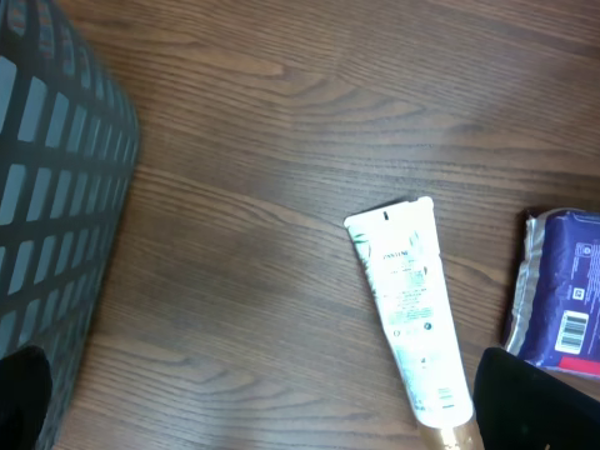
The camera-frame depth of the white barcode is 31.6 cm.
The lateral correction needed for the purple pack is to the right.
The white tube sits 27.8 cm from the gripper's fingertips.
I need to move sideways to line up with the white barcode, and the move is 24.8 cm to the right.
